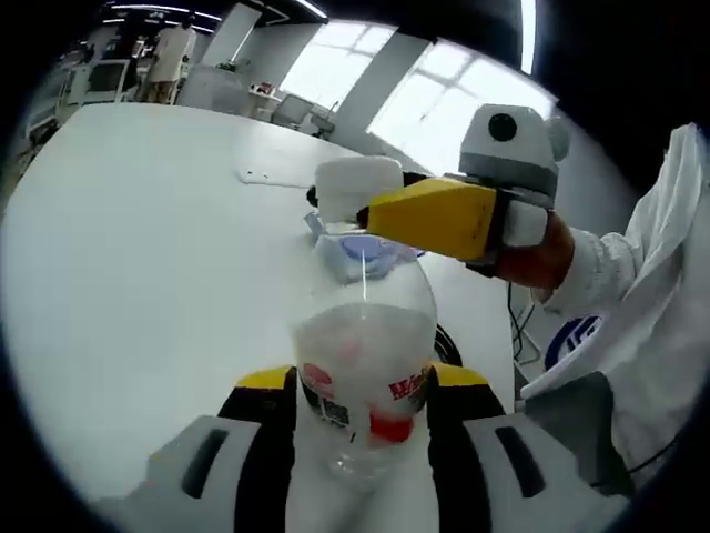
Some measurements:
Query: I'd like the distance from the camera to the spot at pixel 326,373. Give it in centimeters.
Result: ~7.7 centimeters.
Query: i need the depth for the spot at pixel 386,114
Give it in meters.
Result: ~2.507 meters.
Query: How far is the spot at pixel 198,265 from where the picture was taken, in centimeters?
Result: ~17.6 centimeters.
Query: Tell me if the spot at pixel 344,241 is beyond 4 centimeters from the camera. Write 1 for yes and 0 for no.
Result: 1
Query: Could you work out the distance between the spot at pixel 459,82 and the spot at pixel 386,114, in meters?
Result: ~1.042 meters.
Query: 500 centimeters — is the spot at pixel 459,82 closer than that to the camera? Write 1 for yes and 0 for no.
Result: 1
